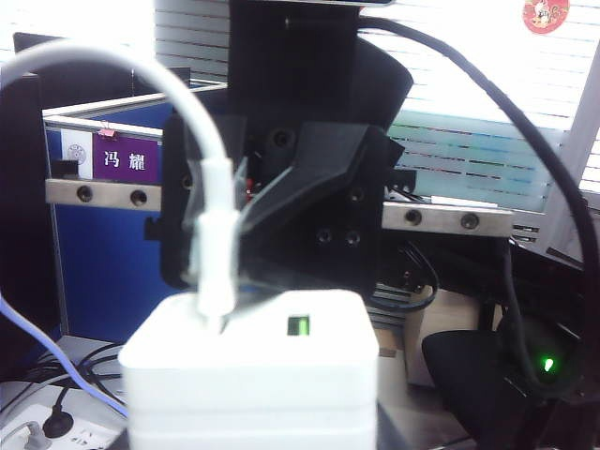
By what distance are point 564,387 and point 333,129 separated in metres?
0.34

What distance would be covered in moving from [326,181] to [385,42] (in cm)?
172.1

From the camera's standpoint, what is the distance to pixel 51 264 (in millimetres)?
612

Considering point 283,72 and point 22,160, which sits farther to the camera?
point 22,160

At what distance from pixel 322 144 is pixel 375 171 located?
0.82 inches

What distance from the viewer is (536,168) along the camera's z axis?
175.7 centimetres

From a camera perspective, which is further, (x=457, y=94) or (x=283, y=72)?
(x=457, y=94)

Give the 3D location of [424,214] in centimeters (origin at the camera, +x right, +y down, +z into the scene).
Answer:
(4.6, -0.5, 16.7)

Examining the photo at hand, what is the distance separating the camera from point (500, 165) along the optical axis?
1771 millimetres

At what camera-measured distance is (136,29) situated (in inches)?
73.95

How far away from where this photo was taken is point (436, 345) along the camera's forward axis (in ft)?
5.47

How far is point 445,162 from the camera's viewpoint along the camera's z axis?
1797 mm

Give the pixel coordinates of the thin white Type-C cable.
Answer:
(206, 169)

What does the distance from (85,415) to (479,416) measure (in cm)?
113.5

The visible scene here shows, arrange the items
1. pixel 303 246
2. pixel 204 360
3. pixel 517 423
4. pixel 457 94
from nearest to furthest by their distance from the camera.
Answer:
pixel 204 360
pixel 303 246
pixel 517 423
pixel 457 94

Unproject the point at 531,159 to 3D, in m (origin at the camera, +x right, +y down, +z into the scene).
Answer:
(0.911, -0.271, 1.748)

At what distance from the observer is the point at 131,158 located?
753 mm

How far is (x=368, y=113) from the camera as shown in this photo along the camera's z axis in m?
0.23
